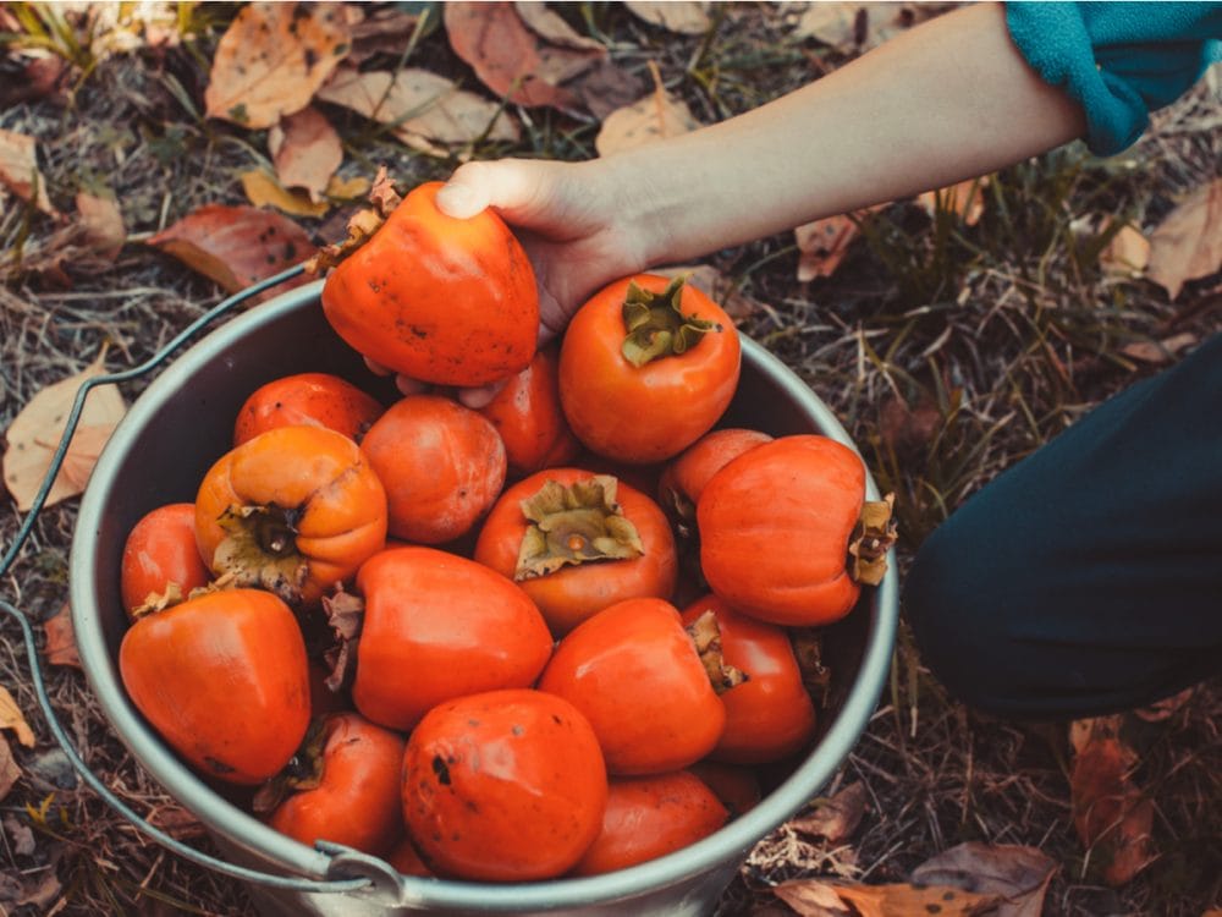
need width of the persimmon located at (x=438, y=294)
Around 0.071 m across.
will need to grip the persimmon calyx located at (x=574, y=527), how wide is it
It's about 0.038 m across.
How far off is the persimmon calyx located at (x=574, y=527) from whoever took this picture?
0.646 m.
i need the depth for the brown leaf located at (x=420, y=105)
About 0.896 m from the camera.
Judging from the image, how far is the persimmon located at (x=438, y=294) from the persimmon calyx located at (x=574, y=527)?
That's roughly 0.101 m.
